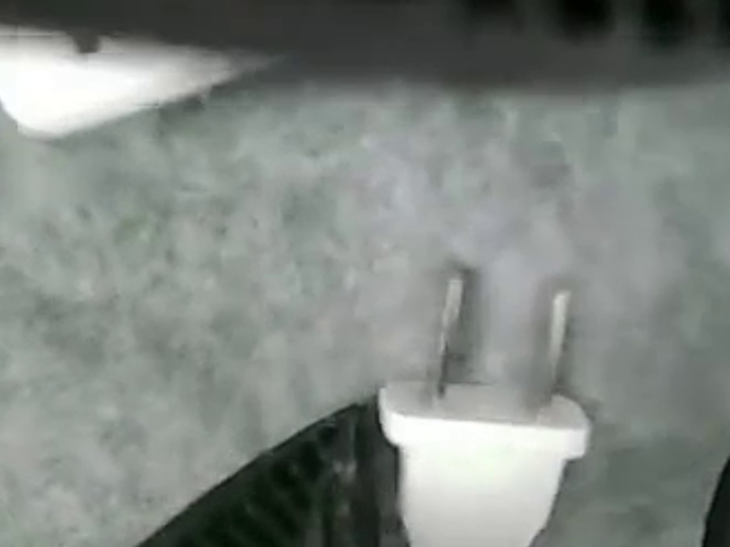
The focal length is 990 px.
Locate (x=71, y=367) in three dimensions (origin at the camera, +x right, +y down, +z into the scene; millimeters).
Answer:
(-34, 11, 119)

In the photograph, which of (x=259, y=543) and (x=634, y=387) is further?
(x=634, y=387)

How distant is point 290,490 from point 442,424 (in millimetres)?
18

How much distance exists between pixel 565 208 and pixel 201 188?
42 mm

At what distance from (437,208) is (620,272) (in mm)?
25

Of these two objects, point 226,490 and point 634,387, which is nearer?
point 226,490

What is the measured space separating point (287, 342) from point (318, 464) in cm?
1.6

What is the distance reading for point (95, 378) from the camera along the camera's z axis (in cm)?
12.0

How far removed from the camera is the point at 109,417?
0.400 feet

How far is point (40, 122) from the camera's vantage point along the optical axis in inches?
3.66

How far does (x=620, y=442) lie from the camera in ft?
0.425

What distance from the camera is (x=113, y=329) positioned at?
11.8 centimetres

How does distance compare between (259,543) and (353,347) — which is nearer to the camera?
(259,543)

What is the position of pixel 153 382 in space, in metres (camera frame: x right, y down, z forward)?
(-0.025, 0.013, 0.121)

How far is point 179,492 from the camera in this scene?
0.126 meters

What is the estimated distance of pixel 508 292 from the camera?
0.121 meters

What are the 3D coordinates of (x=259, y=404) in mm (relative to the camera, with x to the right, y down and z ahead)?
(-13, 16, 123)

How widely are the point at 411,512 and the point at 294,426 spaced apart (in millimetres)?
19

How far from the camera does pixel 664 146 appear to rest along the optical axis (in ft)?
0.381

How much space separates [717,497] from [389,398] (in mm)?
43

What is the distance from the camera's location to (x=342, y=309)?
0.120 metres
